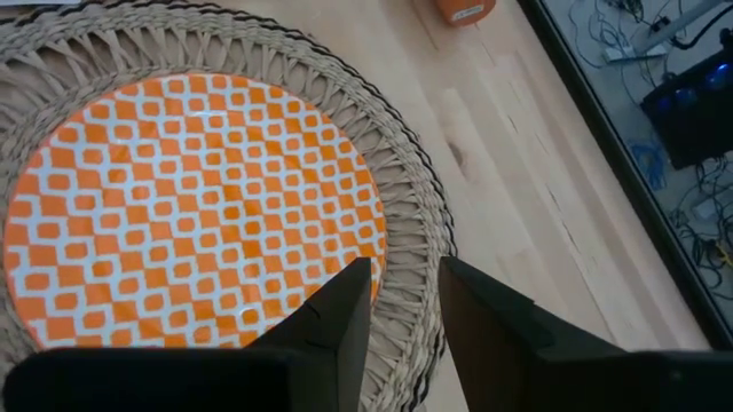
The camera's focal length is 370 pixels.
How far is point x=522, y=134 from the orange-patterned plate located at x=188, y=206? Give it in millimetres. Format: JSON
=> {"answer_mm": 346}
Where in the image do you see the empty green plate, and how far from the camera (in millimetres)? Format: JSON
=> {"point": null, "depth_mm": null}
